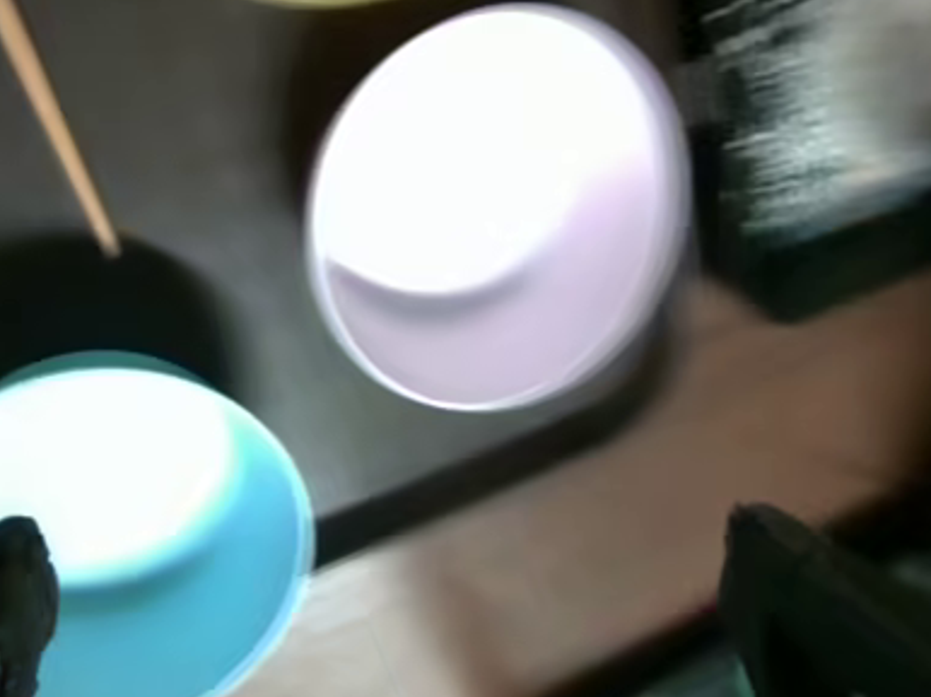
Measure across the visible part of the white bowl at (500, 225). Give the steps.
Real size ≈ 12.2 cm
Edges: (498, 8), (498, 408)
Size in pixels = 408 − 8 = 400 px
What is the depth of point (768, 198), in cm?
32.4
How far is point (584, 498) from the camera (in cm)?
33.8
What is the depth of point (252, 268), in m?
0.256
